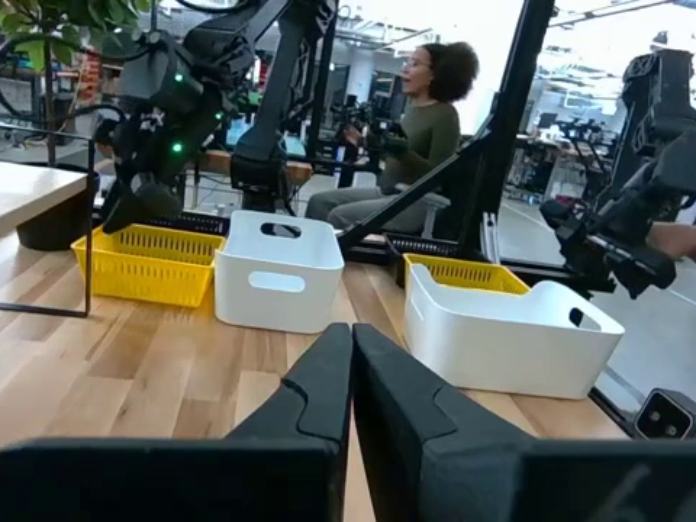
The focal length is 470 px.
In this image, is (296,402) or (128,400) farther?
(128,400)

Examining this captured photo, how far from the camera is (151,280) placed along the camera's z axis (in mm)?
509

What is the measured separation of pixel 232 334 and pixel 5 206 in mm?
249

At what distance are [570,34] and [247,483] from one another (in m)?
4.950

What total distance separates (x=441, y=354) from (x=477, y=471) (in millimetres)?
426

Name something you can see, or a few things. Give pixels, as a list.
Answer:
- person [419,123]

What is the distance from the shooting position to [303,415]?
6.3cm

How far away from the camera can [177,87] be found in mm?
477

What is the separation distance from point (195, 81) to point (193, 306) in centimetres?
24.6

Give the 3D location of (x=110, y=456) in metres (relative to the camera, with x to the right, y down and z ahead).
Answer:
(-0.017, 0.014, 0.033)

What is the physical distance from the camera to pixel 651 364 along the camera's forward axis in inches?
108.41

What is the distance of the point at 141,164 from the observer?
1.690 feet

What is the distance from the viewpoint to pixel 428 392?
0.071 meters

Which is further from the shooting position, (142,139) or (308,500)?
(142,139)

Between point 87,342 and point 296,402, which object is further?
point 87,342

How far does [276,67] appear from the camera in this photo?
0.622 meters

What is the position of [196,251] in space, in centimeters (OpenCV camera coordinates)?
(-20.6, -1.3, 62.4)

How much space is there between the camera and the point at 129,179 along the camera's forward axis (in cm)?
52.1
